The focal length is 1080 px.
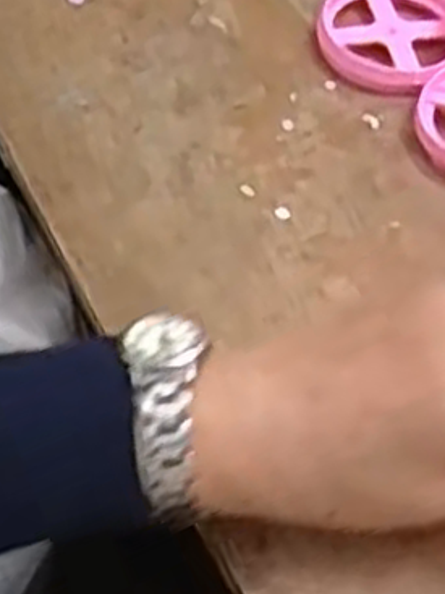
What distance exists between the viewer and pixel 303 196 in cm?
43.6

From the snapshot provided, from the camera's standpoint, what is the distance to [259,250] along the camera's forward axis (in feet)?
1.366

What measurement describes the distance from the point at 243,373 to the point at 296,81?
0.662 feet

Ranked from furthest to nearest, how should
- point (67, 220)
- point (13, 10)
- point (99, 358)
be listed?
point (13, 10)
point (67, 220)
point (99, 358)

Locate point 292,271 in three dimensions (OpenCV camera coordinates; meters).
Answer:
(0.026, -0.010, 0.412)

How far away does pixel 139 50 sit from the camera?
1.582 ft

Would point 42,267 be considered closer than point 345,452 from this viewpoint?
No

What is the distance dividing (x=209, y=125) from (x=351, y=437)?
0.201 metres

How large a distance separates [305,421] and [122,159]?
0.179 m

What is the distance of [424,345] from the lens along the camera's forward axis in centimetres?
29.1

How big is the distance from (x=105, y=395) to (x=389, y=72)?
0.758 ft

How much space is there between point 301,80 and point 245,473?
227 mm

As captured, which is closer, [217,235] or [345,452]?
[345,452]

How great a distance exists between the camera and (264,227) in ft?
1.389

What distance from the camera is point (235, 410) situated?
30.3cm

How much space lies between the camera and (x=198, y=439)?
30.3 cm

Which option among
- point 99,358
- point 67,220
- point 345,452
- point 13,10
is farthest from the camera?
point 13,10

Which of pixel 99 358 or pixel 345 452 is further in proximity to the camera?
pixel 99 358

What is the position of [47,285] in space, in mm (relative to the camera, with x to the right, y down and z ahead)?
(-81, -5, 498)

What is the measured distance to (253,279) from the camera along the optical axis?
1.338 feet

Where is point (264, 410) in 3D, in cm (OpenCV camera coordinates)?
(1.2, 3.1, 30.0)

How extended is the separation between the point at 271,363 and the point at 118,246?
0.403 ft

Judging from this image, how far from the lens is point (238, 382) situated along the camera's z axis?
0.309 meters
